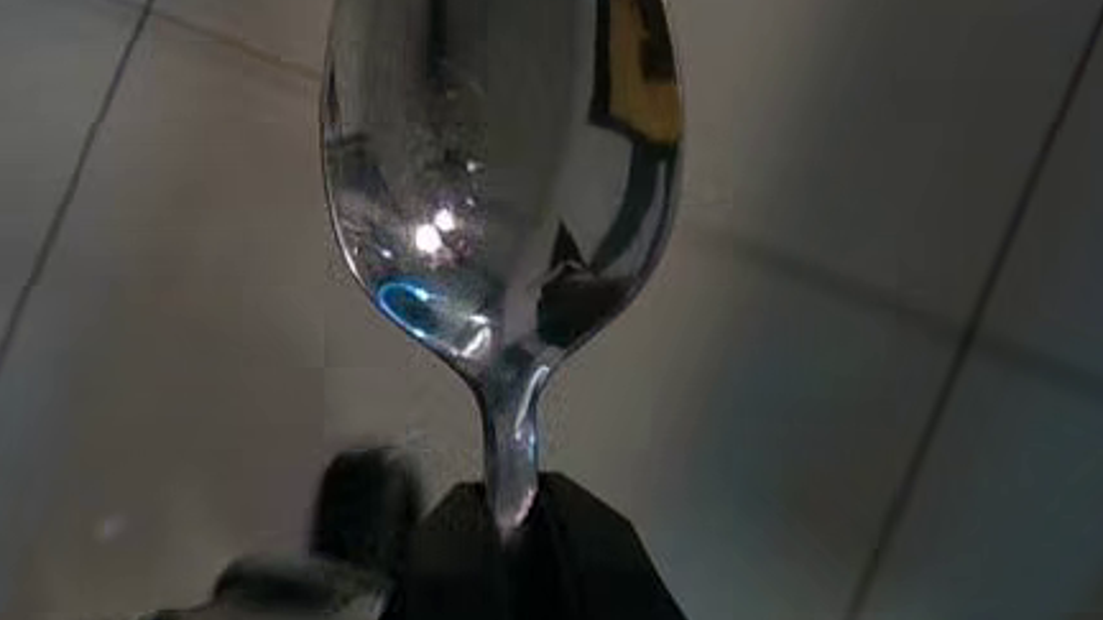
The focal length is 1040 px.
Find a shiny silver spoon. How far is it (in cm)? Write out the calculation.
Position in the image: (499, 108)
Endpoints: (325, 167), (677, 167)
Apparent size = 677 − 325 = 352 px
True size ≈ 3.8 cm
Distance = focal length × true size / apparent size = 1040 × 3.8 / 352 = 11.2 cm
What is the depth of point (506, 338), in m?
0.110
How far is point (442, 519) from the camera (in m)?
0.098
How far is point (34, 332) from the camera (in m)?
0.691
